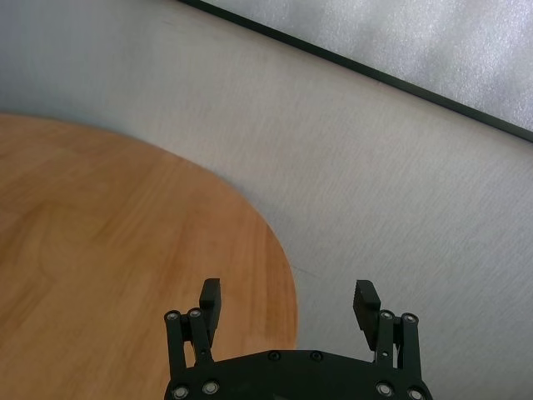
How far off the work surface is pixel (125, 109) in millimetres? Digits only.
42
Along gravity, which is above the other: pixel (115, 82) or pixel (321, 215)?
pixel (115, 82)
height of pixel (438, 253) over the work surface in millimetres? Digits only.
26
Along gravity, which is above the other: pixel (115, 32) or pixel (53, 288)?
pixel (115, 32)
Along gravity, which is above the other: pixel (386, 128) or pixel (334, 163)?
pixel (386, 128)
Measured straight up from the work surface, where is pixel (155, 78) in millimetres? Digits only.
115
